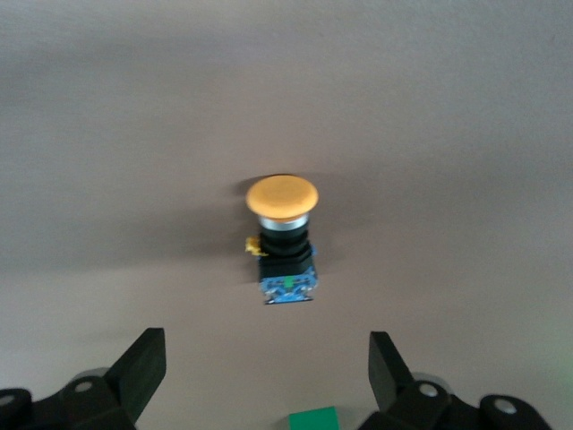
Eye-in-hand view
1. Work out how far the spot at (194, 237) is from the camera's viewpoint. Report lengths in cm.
22.5 cm.
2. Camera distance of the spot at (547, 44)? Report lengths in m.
0.180 m.
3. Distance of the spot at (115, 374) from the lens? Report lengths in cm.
11.5 cm.
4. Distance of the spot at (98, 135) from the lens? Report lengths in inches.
7.2 in.
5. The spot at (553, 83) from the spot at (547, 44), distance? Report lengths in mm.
23 mm.
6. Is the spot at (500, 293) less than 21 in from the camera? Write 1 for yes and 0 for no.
1
